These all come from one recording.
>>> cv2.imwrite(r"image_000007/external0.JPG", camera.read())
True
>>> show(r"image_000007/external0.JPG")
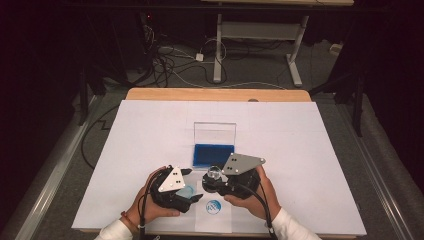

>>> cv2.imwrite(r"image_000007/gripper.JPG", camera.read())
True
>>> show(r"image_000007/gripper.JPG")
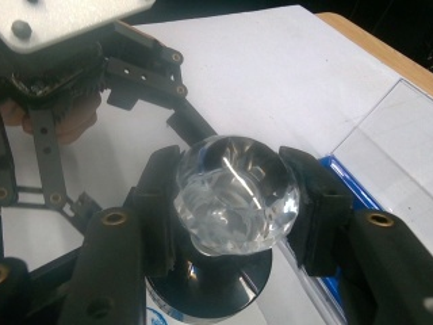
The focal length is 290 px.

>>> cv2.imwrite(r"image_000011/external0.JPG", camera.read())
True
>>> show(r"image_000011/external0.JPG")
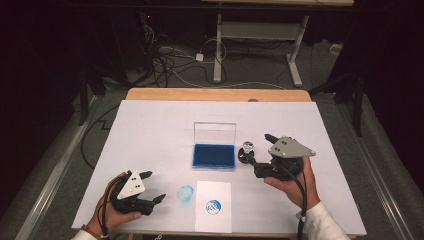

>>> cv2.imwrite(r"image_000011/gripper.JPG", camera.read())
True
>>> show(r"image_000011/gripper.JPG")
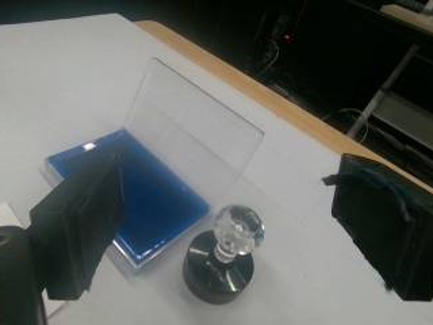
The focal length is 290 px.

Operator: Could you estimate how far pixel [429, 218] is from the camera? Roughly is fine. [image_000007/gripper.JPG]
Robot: roughly 10 inches
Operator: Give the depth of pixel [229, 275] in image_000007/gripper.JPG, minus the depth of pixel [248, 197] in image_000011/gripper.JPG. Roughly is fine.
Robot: -9 inches
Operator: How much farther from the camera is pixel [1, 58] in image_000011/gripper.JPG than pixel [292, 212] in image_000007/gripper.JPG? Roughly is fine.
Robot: 12 inches
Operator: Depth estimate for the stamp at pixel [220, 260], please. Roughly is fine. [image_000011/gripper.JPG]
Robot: roughly 8 inches
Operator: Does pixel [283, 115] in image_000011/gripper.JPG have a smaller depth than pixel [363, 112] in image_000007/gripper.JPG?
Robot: no
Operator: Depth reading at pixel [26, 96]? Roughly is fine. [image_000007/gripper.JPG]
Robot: roughly 5 inches
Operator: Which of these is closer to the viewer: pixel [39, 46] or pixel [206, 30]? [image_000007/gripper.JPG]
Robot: pixel [39, 46]
